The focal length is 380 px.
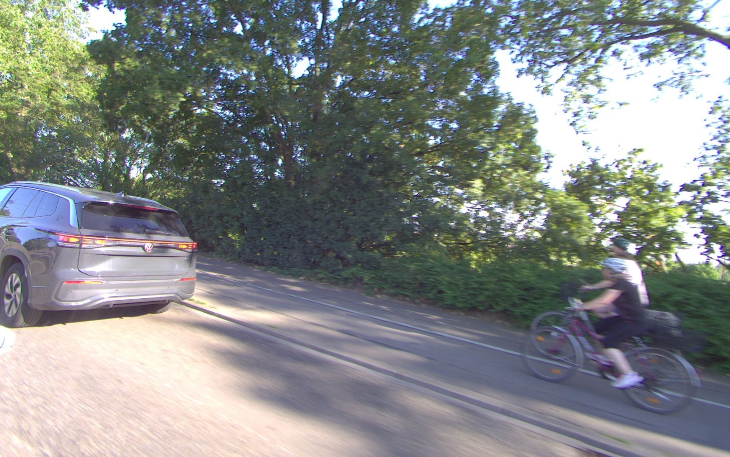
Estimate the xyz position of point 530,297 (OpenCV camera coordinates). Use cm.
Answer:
(328, 113, 751)

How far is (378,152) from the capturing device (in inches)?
350

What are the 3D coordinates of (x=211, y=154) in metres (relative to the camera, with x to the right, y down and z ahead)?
(-5.89, -3.07, 14.26)

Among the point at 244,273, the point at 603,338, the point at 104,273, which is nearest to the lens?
the point at 104,273

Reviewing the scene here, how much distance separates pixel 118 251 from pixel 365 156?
6.47 m

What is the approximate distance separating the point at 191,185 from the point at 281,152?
341 cm

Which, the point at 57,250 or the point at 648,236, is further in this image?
the point at 648,236

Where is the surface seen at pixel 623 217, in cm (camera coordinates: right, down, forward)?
(807, -65, 1178)

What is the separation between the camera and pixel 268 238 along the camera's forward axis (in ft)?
36.9

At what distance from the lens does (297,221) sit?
418 inches

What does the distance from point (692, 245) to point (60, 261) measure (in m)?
16.6

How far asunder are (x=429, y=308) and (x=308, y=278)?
3.55 meters

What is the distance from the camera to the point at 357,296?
890 centimetres

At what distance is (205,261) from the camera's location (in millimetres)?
4534

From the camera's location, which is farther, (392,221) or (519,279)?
(392,221)

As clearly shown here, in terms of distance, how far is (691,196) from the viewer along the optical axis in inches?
523

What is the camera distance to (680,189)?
43.8ft

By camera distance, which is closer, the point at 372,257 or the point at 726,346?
the point at 726,346

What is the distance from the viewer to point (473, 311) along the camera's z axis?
8.06 m

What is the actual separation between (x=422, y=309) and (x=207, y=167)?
8.50 metres

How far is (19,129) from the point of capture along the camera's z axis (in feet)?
80.2

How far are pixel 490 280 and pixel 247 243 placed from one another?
24.5ft

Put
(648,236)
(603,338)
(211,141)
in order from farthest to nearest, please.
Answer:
1. (648,236)
2. (211,141)
3. (603,338)
